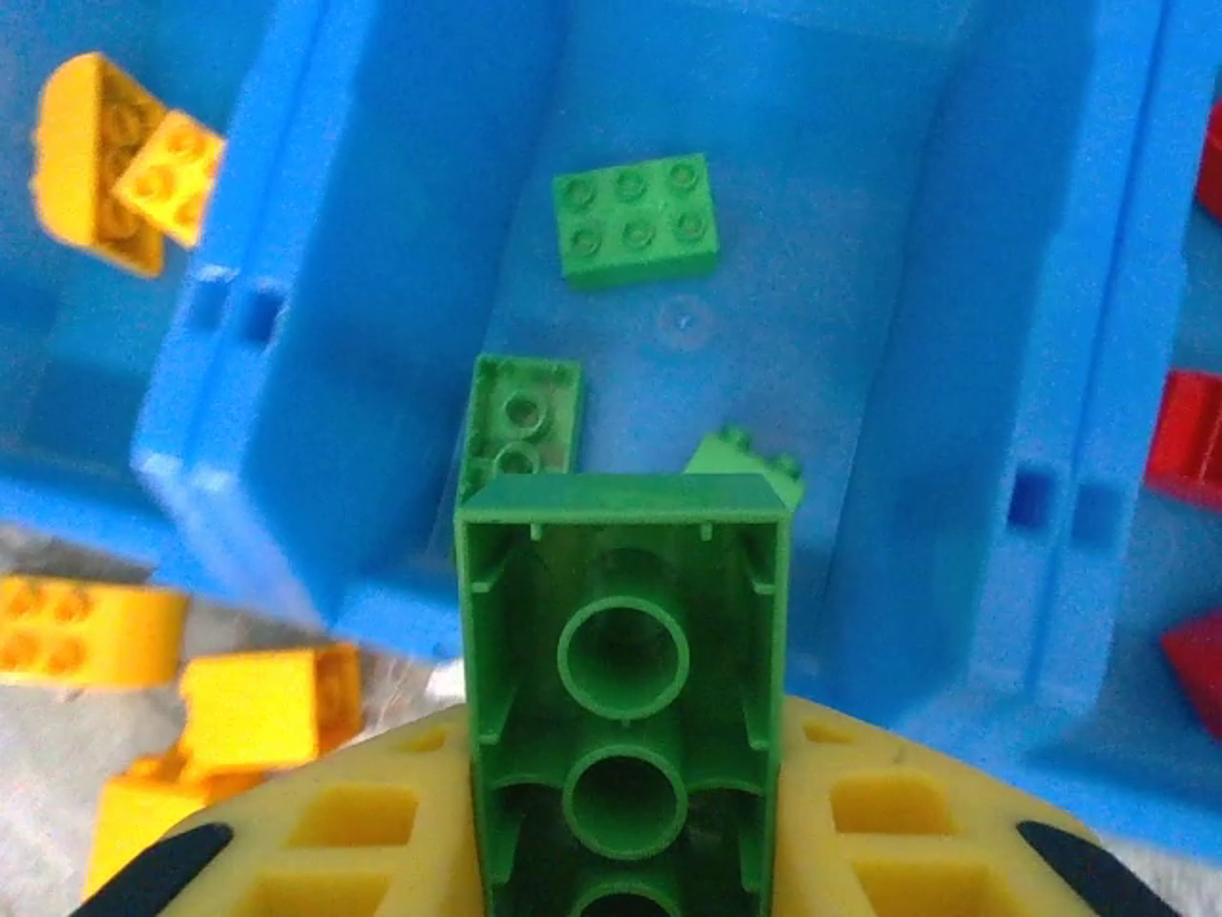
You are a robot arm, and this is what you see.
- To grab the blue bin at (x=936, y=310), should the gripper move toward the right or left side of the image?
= right
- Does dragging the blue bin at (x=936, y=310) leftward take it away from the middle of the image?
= no
